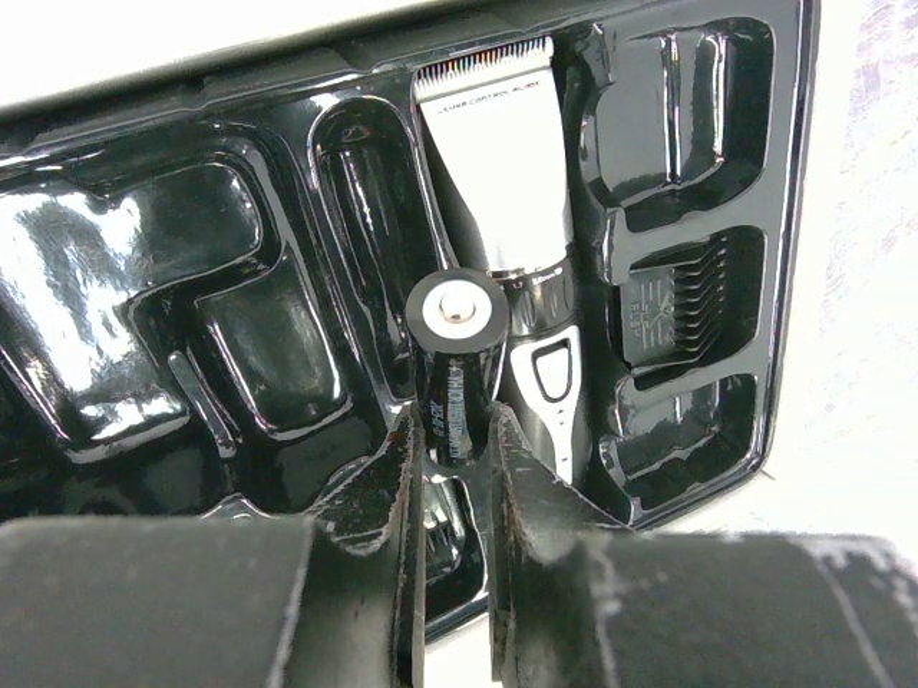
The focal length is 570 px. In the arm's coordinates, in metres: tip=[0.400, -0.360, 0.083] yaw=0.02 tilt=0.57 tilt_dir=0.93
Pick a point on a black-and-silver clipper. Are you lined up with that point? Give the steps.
Black-and-silver clipper: at (502, 187)
Going straight down, the gripper lands at: (461, 416)
Gap right in the picture ≈ 0.021 m
Gap up in the picture ≈ 0.055 m
Picture right, in the arm's axes = (cos(yaw), sin(yaw)) = (cos(0.02), sin(0.02)) = (1.000, 0.020)
Picture up, in the arm's axes = (-sin(yaw), cos(yaw)) = (-0.020, 1.000)
Move = gap right × picture right + gap up × picture up = 0.021 × (1.000, 0.020) + 0.055 × (-0.020, 1.000) = (0.020, 0.055) m
Goal = tip + move = (0.400, -0.360) + (0.020, 0.055) = (0.420, -0.305) m
Length of the move = √(0.020² + 0.055²) = 0.059 m
Lined up (within 0.02 m)? 0.059 ≥ 0.02, so no
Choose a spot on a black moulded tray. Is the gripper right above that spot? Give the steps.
Black moulded tray: at (129, 273)
Going straight down, the gripper lands at: (461, 416)
Gap right in the picture ≈ -0.078 m
Gap up in the picture ≈ 0.032 m
Picture right, in the arm's axes = (cos(yaw), sin(yaw)) = (cos(0.02), sin(0.02)) = (1.000, 0.020)
Picture up, in the arm's axes = (-sin(yaw), cos(yaw)) = (-0.020, 1.000)
Move = gap right × picture right + gap up × picture up = -0.078 × (1.000, 0.020) + 0.032 × (-0.020, 1.000) = (-0.079, 0.030) m
Goal = tip + move = (0.400, -0.360) + (-0.079, 0.030) = (0.321, -0.330) m
Length of the move = √((-0.079)² + 0.030²) = 0.085 m
Lined up (within 0.02 m)? 0.085 ≥ 0.02, so no
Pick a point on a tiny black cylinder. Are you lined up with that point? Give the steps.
Tiny black cylinder: at (456, 359)
Going straight down, the gripper lands at: (461, 416)
Gap right in the picture ≈ -0.012 m
Gap up in the picture ≈ 0.034 m
Picture right, in the arm's axes = (cos(yaw), sin(yaw)) = (cos(0.02), sin(0.02)) = (1.000, 0.020)
Picture up, in the arm's axes = (-sin(yaw), cos(yaw)) = (-0.020, 1.000)
Move = gap right × picture right + gap up × picture up = -0.012 × (1.000, 0.020) + 0.034 × (-0.020, 1.000) = (-0.013, 0.034) m
Goal = tip + move = (0.400, -0.360) + (-0.013, 0.034) = (0.387, -0.326) m
Length of the move = √((-0.013)² + 0.034²) = 0.036 m
Lined up (within 0.02 m)? 0.036 ≥ 0.02, so no
